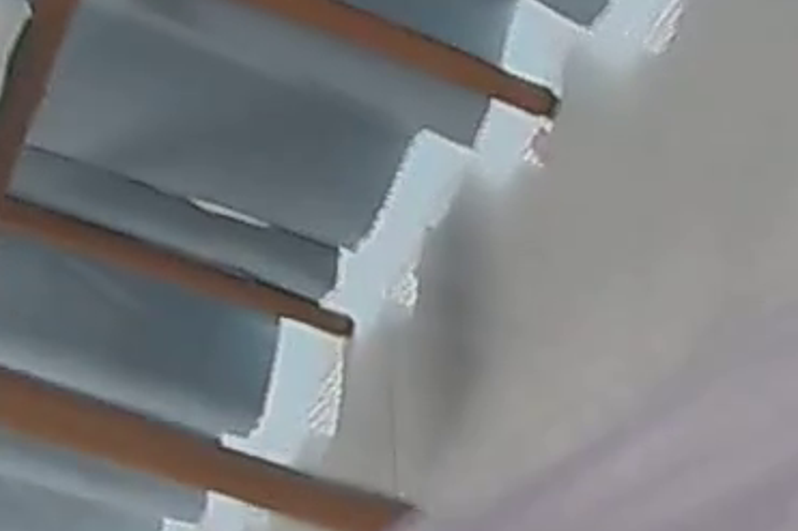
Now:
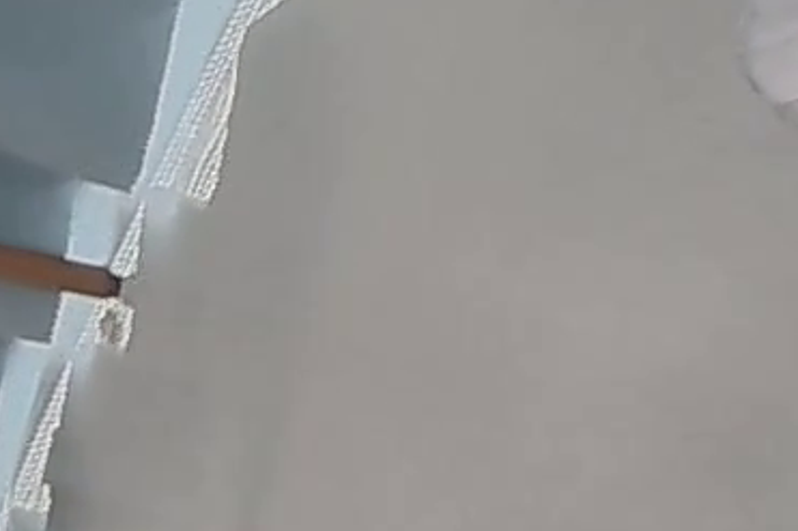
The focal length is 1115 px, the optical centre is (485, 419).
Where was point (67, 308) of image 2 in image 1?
[497, 117]
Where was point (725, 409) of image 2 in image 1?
out of view
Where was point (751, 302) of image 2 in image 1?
out of view
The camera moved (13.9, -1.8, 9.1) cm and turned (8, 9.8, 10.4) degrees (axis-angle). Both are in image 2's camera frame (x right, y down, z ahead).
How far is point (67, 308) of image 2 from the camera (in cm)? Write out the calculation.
Match in image 1: (497, 117)
Lens distortion: too large to triangulate
Depth by eye ~ 82.6 cm
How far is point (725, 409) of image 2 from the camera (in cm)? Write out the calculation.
Match in image 1: out of view, so can't triangulate
Depth by eye ~ 32.8 cm
